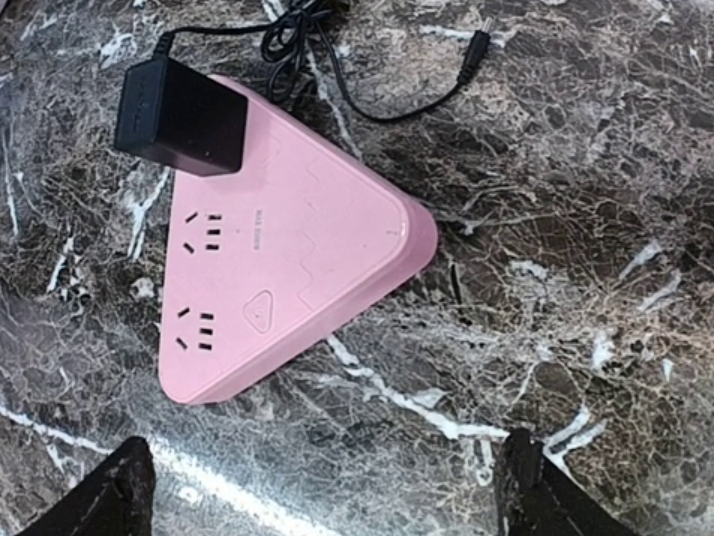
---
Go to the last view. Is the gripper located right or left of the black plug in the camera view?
right
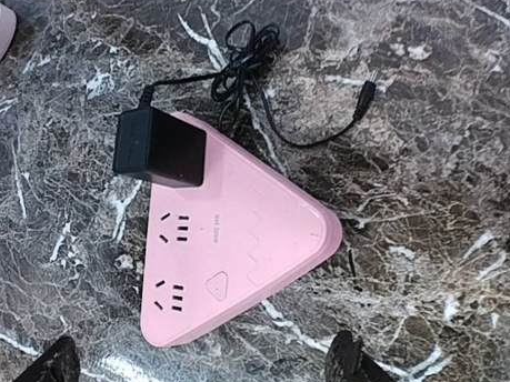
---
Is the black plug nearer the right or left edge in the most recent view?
left
